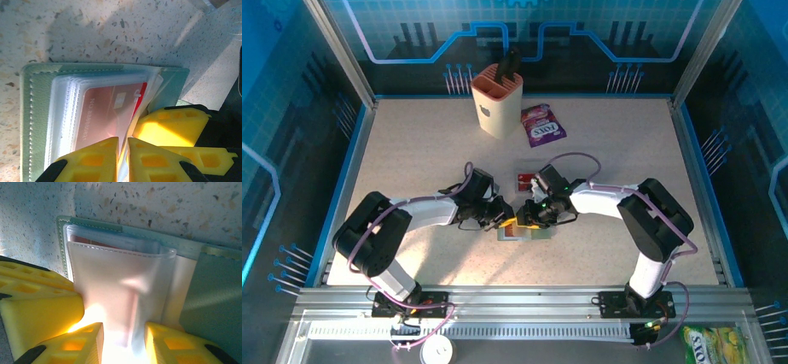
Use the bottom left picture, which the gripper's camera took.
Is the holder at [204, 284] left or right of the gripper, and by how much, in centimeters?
From here, 3.4 cm to the right.

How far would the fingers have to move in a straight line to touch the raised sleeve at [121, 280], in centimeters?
The raised sleeve at [121, 280] is 3.3 cm away.

